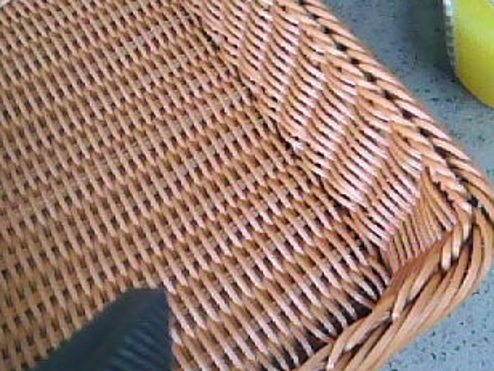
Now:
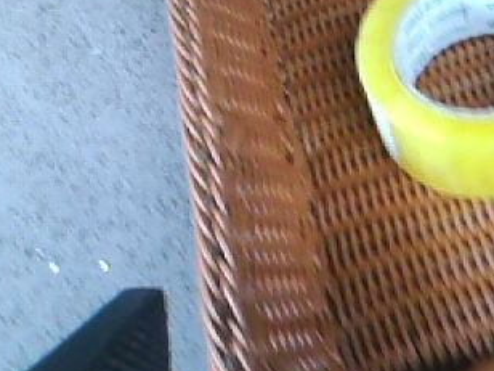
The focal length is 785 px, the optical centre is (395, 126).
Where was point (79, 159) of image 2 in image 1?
out of view
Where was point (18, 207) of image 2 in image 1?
out of view
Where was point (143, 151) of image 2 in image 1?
out of view
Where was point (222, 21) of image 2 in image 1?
out of view
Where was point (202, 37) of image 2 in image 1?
out of view
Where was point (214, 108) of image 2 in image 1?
out of view
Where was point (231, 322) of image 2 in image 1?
out of view
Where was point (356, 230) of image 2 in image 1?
out of view
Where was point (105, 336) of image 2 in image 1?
on the gripper
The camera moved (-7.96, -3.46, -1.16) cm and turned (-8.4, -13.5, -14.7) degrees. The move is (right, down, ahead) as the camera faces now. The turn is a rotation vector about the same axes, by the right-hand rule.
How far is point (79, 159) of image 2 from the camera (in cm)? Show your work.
Match in image 1: out of view, so can't triangulate
Depth by eye ≈ 41.6 cm
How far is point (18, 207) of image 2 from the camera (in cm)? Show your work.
Match in image 1: out of view, so can't triangulate
Depth by eye ≈ 40.7 cm
